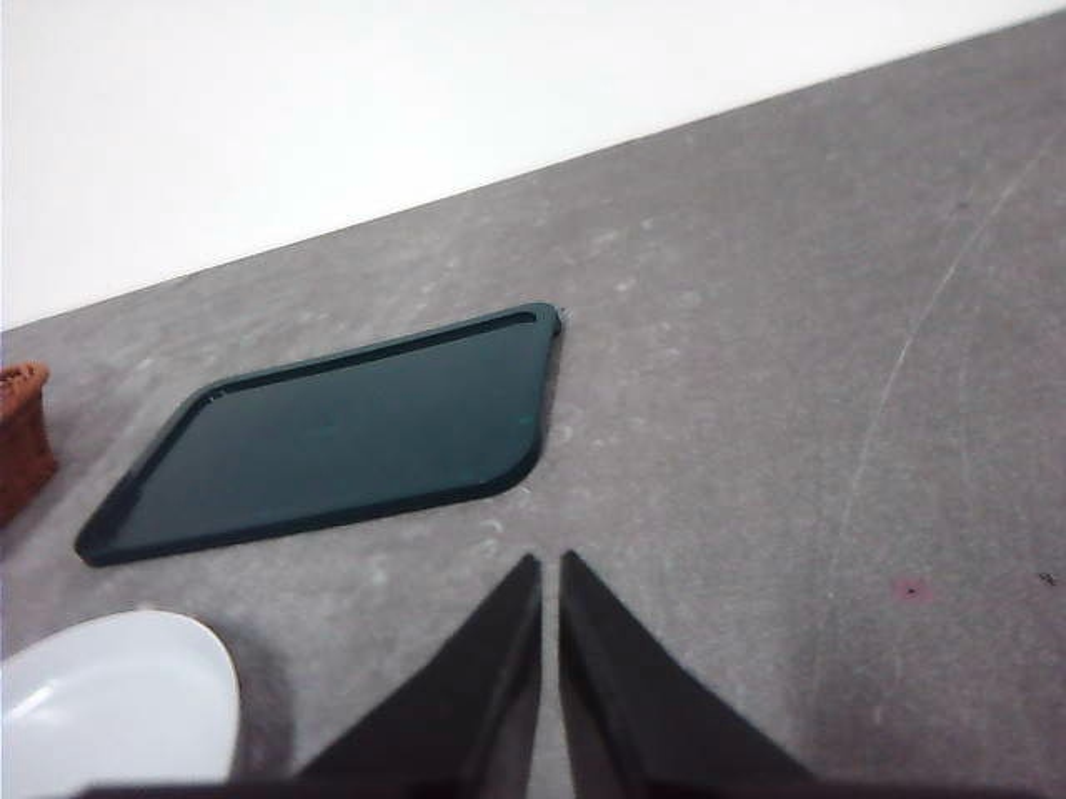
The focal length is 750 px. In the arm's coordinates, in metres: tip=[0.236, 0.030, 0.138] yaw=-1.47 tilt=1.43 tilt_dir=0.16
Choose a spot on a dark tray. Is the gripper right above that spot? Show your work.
Dark tray: at (335, 436)
Spot straight below the gripper: below the image
Offset right in the image ≈ -0.163 m
Offset up in the image ≈ 0.260 m
Image right, in the arm's axes = (cos(yaw), sin(yaw)) = (cos(-1.47), sin(-1.47)) = (0.101, -0.995)
Image up, in the arm's axes = (-sin(yaw), cos(yaw)) = (0.995, 0.101)
Move = offset right × image right + offset up × image up = -0.163 × (0.101, -0.995) + 0.260 × (0.995, 0.101) = (0.242, 0.188) m
New position = tip + move = (0.236, 0.030) + (0.242, 0.188) = (0.478, 0.218) m
Length of the move = √(0.242² + 0.188²) = 0.306 m
Lined up (within 0.02 m)? 0.306 ≥ 0.02, so no
